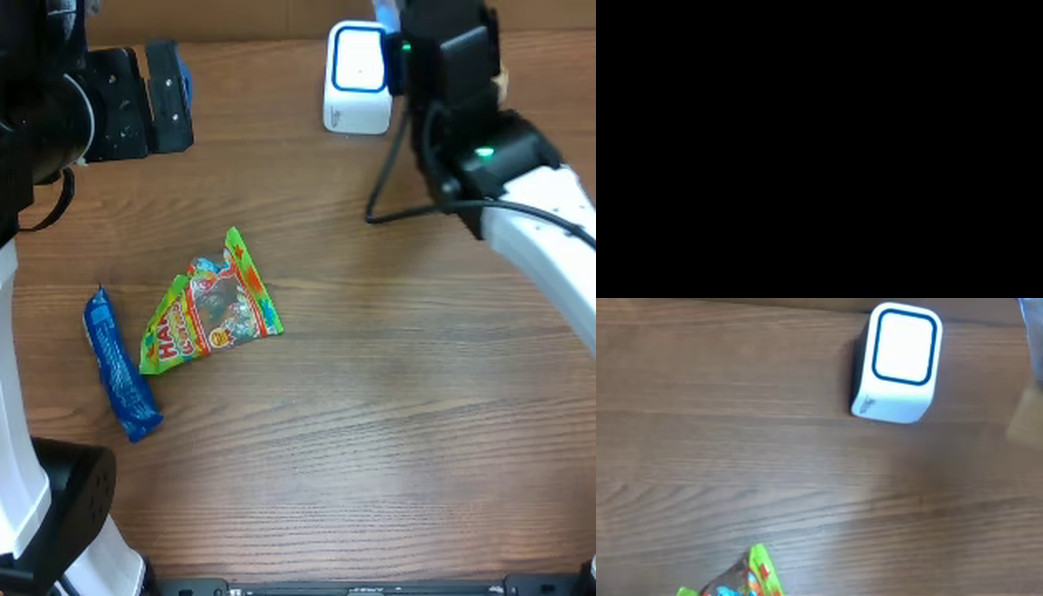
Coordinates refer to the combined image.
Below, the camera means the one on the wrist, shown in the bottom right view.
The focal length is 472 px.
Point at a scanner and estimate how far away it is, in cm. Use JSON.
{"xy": [897, 363], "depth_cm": 55.0}
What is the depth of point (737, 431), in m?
0.569
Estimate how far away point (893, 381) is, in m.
0.549
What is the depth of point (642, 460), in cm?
54.1
